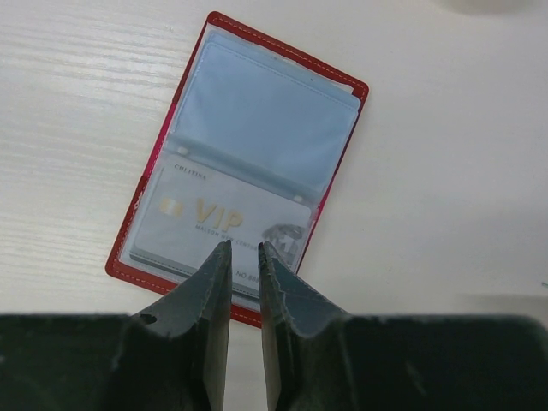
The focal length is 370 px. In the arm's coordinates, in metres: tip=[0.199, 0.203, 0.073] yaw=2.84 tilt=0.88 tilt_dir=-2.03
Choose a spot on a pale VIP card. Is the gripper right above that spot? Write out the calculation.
Pale VIP card: pixel (203, 209)
Where the gripper would land: (226, 235)
Gap right in the picture ≈ -0.013 m
Gap up in the picture ≈ 0.014 m
Picture right, in the arm's axes = (cos(yaw), sin(yaw)) = (cos(2.84), sin(2.84)) = (-0.955, 0.297)
Picture up, in the arm's axes = (-sin(yaw), cos(yaw)) = (-0.297, -0.955)
Move = gap right × picture right + gap up × picture up = -0.013 × (-0.955, 0.297) + 0.014 × (-0.297, -0.955) = (0.008, -0.017) m
New position = tip + move = (0.199, 0.203) + (0.008, -0.017) = (0.207, 0.186) m
Length of the move = √(0.008² + (-0.017)²) = 0.019 m
Lined up (within 0.02 m)? 0.019 < 0.02, so yes
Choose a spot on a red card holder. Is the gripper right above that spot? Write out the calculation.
Red card holder: pixel (128, 273)
Where the gripper would land: (226, 235)
Gap right in the picture ≈ -0.053 m
Gap up in the picture ≈ -0.021 m
Picture right, in the arm's axes = (cos(yaw), sin(yaw)) = (cos(2.84), sin(2.84)) = (-0.955, 0.297)
Picture up, in the arm's axes = (-sin(yaw), cos(yaw)) = (-0.297, -0.955)
Move = gap right × picture right + gap up × picture up = -0.053 × (-0.955, 0.297) + (-0.021) × (-0.297, -0.955) = (0.057, 0.004) m
New position = tip + move = (0.199, 0.203) + (0.057, 0.004) = (0.256, 0.207) m
Length of the move = √(0.057² + 0.004²) = 0.057 m
Lined up (within 0.02 m)? 0.057 ≥ 0.02, so no
